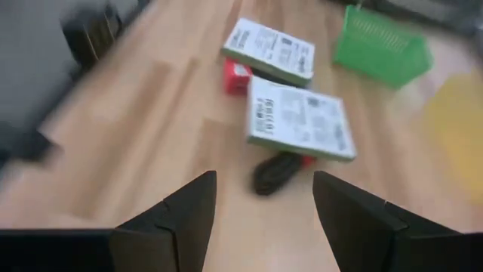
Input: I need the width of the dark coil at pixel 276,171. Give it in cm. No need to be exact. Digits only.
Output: 3
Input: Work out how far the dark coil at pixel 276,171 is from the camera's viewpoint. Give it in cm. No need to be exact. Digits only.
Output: 24
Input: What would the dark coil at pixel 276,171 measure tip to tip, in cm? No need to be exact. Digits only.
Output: 6
